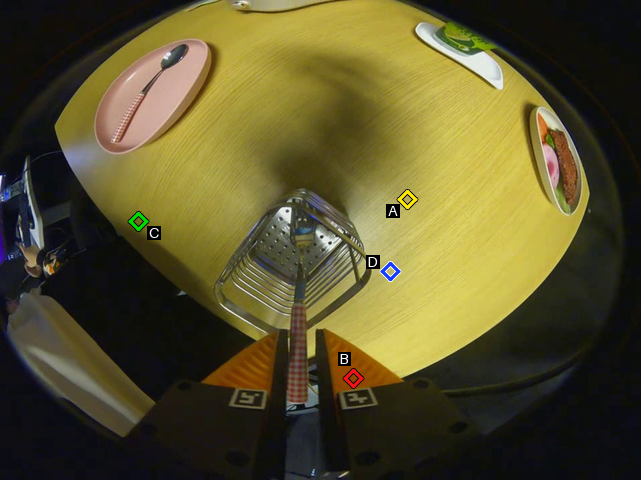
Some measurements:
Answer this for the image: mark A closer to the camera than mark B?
Nope
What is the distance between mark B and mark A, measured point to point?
18.8 cm
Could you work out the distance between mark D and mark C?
33.0 cm
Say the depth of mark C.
21.9 cm
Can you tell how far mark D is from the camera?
23.4 cm
